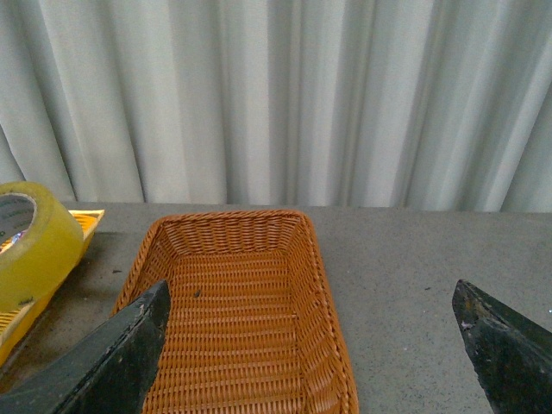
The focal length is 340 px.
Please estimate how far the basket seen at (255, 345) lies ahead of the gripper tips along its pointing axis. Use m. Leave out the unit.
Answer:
0.190
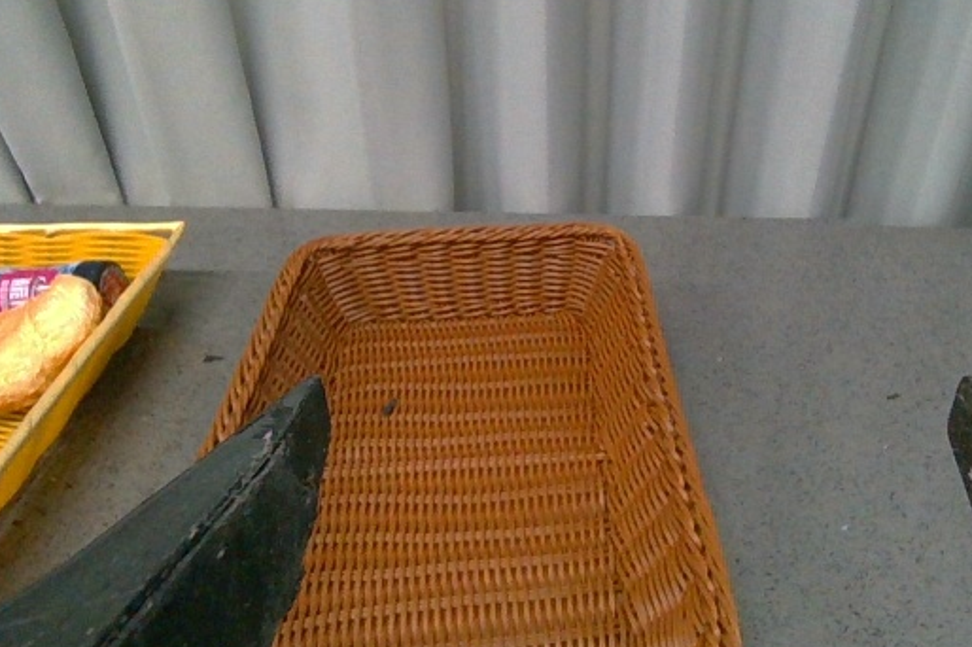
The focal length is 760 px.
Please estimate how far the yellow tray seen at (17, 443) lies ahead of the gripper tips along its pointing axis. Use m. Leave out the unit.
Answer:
0.203
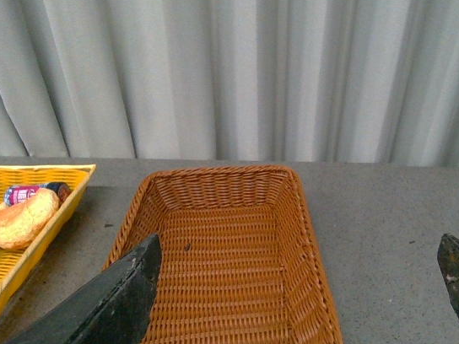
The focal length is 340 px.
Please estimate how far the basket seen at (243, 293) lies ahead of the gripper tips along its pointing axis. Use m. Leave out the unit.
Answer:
0.196
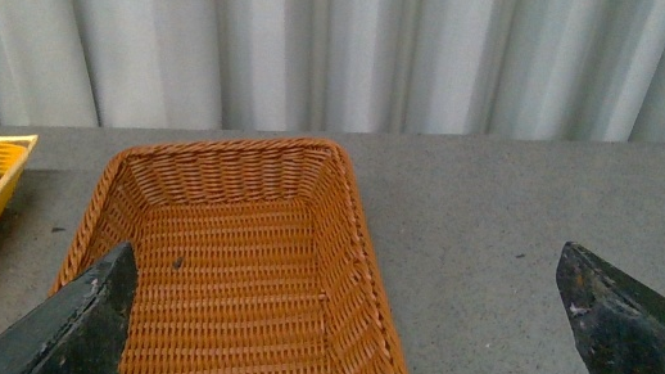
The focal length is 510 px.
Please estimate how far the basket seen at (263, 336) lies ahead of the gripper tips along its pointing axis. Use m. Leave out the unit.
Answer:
0.192
